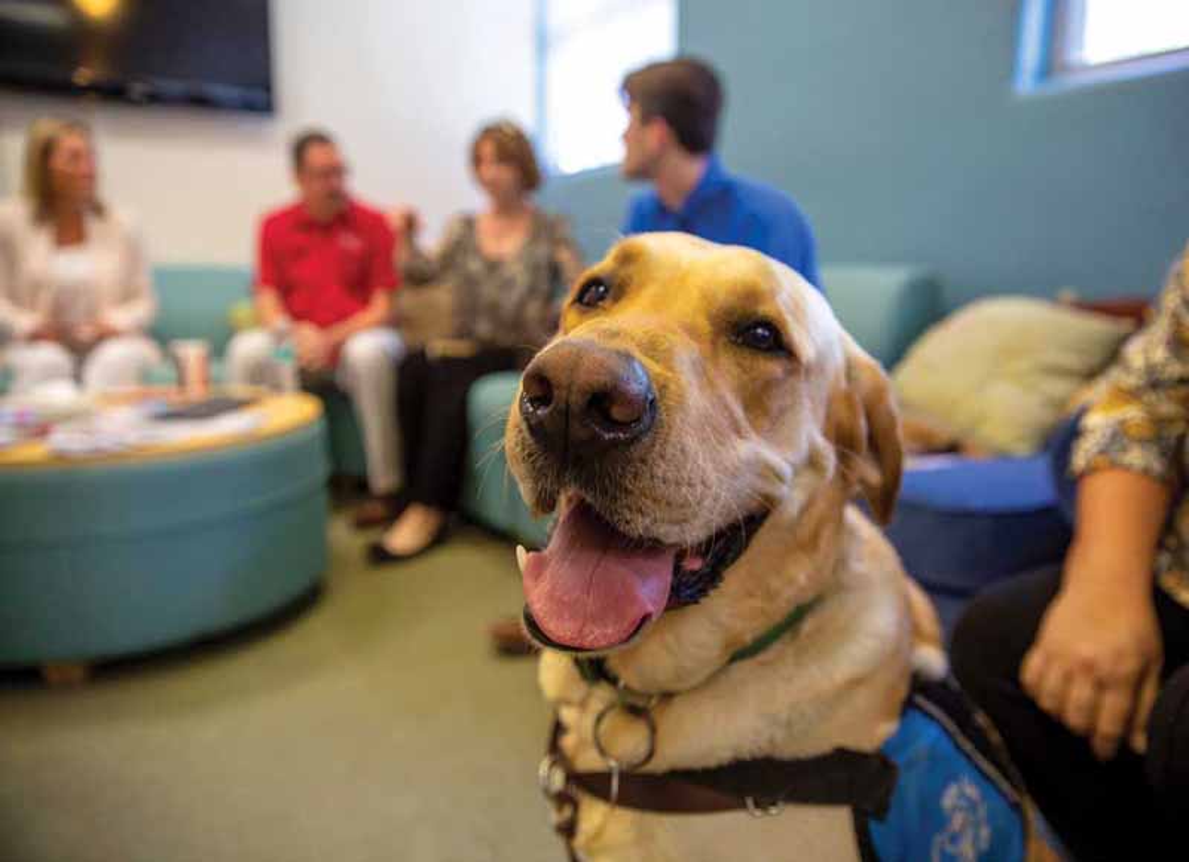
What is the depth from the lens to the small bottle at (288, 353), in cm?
290.3
